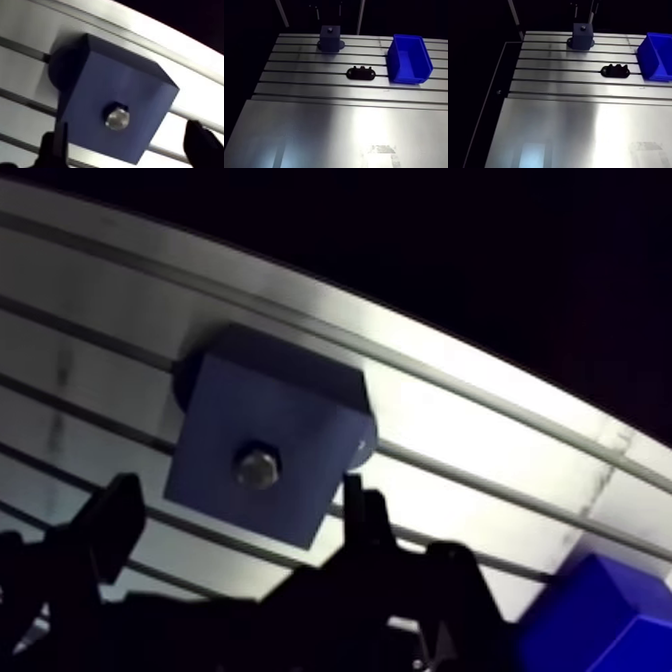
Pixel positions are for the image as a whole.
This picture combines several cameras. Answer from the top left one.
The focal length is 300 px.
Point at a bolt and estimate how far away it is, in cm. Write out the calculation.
Location: (118, 117)
Edge pixels: (110, 127), (127, 111)
Apparent span = √((127 - 110)² + (127 - 111)²) = 23 px
Actual span ≈ 1.8 cm
Distance from the camera = focal length · actual span / apparent span = 300 · 1.8 / 23 = 23.5 cm
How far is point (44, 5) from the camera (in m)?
0.27
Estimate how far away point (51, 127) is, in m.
0.31
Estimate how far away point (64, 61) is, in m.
0.27
